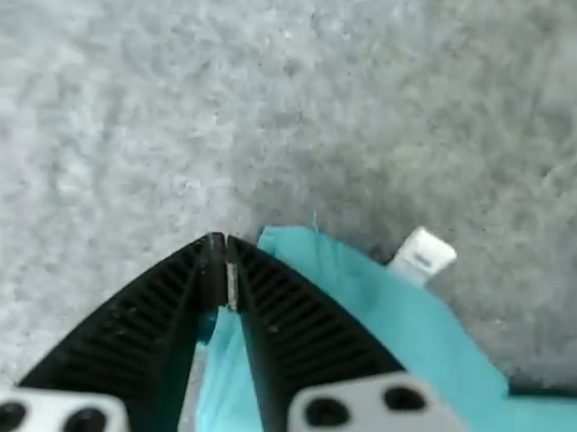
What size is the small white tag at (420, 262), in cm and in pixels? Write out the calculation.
True size ≈ 1.5 cm
Opposite edges: (407, 280), (439, 237)
Apparent size = √((439 − 407)² + (280 − 237)²) = 54 px
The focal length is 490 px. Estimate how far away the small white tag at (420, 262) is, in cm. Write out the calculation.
Distance from the camera = focal length × true size ÷ apparent size = 490 × 1.5 ÷ 54 = 13.6 cm
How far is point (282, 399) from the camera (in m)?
0.078
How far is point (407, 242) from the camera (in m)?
0.141
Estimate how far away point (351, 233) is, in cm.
13.9
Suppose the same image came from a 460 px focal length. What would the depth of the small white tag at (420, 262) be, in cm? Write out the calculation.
Distance from the camera = focal length × true size ÷ apparent size = 460 × 1.5 ÷ 54 = 12.8 cm
